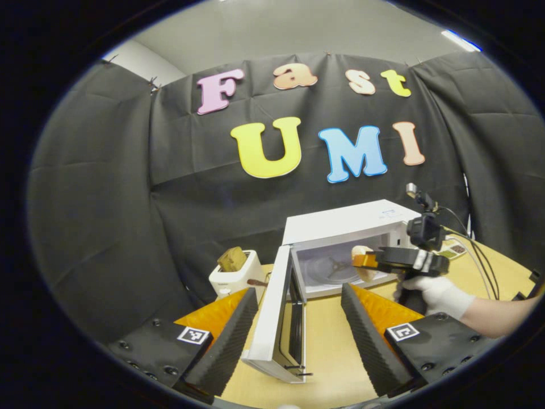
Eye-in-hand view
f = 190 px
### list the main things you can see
microwave, toaster, colourful letters, black curtain, table, grippers, gloved hand

### The spot at (321, 134) is how far from the camera in cm? Round it.
86 centimeters

### I want to know how far the spot at (198, 171) is from the camera. I need it in cm. Round it.
85 centimeters

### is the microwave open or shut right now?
open

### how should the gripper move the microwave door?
Hold it by its free edge and swing it gently around its hinge rather than pulling straight.

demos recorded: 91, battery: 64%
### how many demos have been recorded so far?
91 demos have been recorded so far.

### What's the distance from my viewpoint to the open microwave door at (277, 318) in cm? Round it.
21 centimeters

### the depth at the white toaster at (236, 276) in cm? Round it.
53 centimeters

